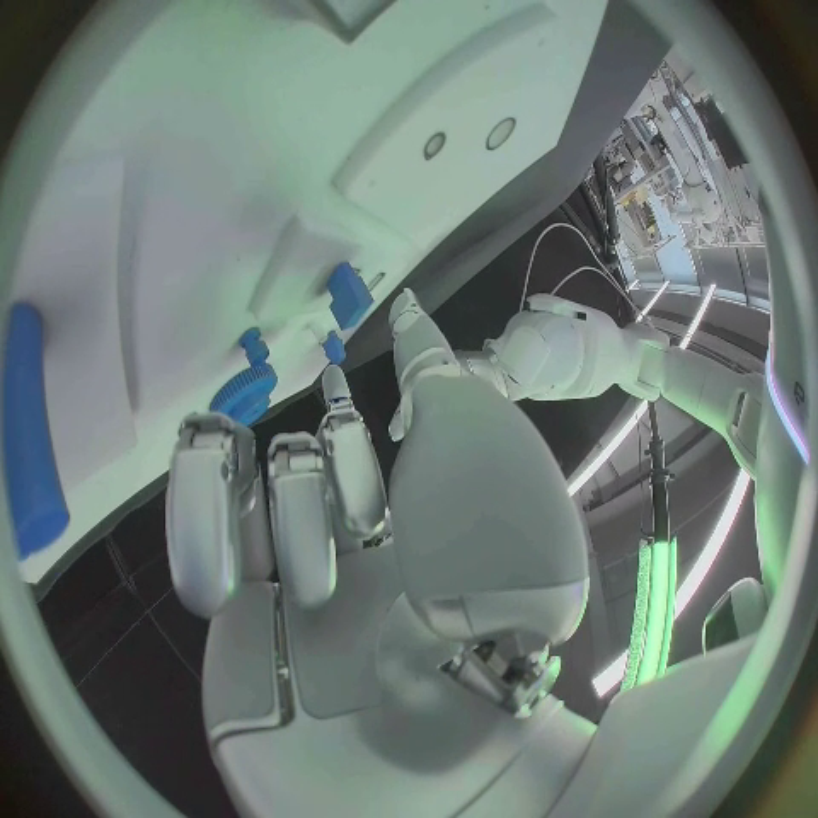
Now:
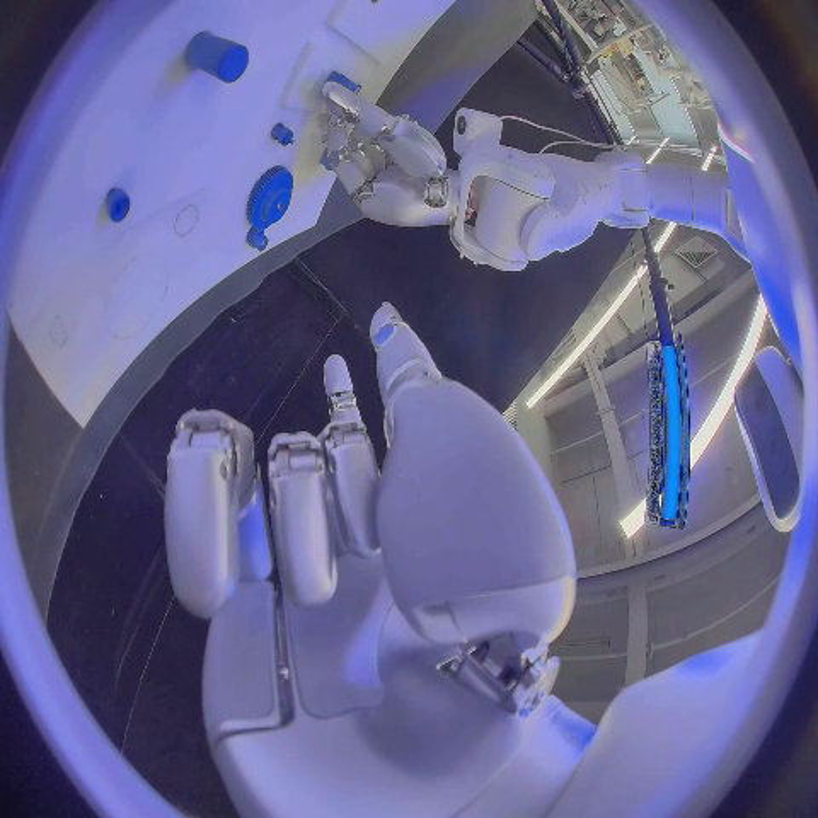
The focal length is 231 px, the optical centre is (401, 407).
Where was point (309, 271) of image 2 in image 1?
hidden
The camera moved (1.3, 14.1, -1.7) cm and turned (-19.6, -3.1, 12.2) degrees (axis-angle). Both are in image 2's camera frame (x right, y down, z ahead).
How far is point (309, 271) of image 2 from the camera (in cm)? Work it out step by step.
Match in image 1: hidden, so can't triangulate
Depth: about 78.4 cm
